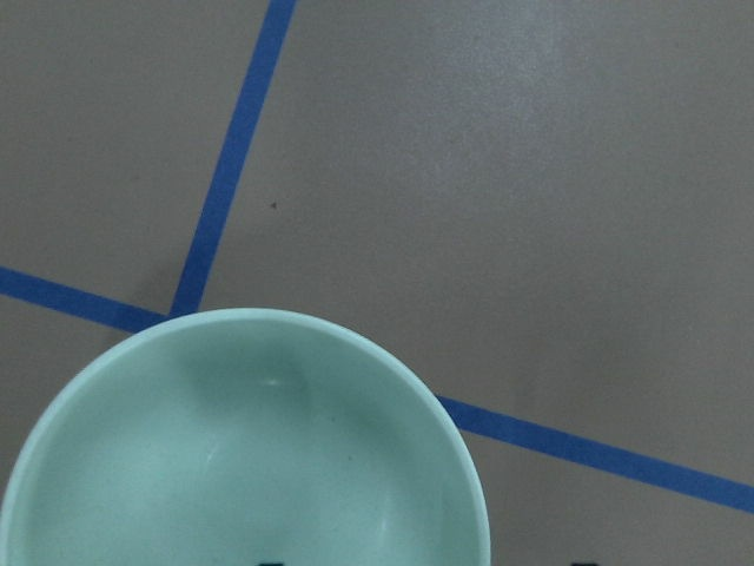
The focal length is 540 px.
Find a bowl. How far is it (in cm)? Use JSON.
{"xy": [237, 461], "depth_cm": 19.4}
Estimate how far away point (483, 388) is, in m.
0.209
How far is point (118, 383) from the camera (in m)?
0.162
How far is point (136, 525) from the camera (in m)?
0.181
